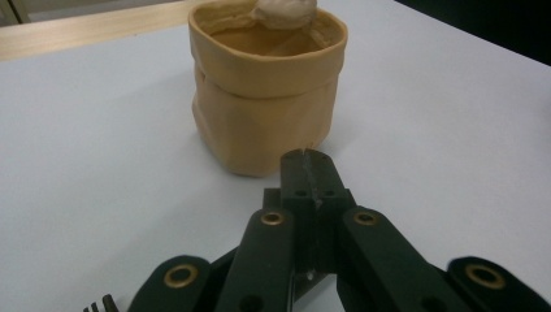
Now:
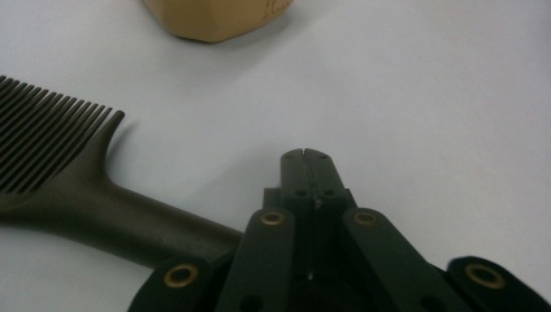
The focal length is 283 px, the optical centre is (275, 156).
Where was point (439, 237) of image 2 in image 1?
out of view
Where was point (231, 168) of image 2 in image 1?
hidden
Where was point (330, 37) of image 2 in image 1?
[357, 162]
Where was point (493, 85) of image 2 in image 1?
[509, 196]
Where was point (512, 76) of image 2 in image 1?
[525, 186]
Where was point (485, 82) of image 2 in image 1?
[501, 194]
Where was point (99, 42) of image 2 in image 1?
[174, 180]
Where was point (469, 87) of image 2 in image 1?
[487, 200]
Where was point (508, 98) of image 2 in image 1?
[527, 209]
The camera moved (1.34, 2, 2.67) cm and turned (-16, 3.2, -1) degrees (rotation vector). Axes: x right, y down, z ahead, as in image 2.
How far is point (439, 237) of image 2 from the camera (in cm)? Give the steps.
Same point in image 1: out of view, so can't triangulate
Depth by eye ≈ 12.1 cm
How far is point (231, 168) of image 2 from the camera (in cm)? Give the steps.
Same point in image 1: hidden, so can't triangulate
Depth by eye ≈ 11.3 cm
